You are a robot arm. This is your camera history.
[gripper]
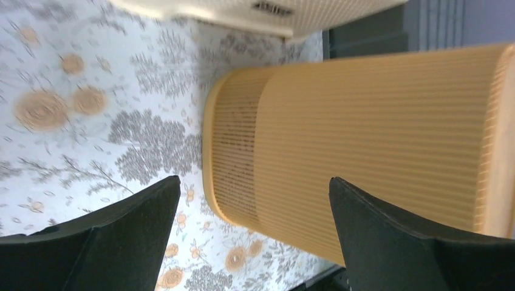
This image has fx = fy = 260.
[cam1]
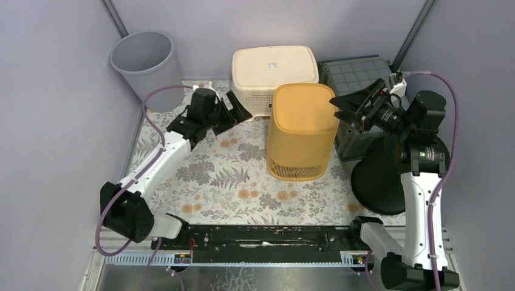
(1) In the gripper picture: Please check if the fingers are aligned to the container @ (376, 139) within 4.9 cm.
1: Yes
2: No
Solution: 2
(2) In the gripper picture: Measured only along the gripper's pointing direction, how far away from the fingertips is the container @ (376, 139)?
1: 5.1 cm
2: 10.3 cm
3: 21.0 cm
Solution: 1
